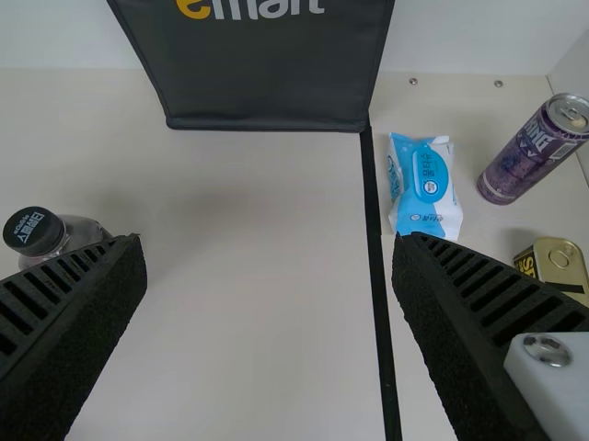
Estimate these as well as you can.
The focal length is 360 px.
Prompt: Can you tell how far the purple can located at (x=529, y=156) is from the camera?
Response: The range from the camera to the purple can located at (x=529, y=156) is 40 cm.

Prompt: 60 cm — is the gold tin located at (x=560, y=262) closer than that to the camera?
Response: yep

Prompt: Is the distance from the camera to the point at (x=229, y=257) smaller than the distance from the camera to the point at (x=429, y=105)?
Response: yep

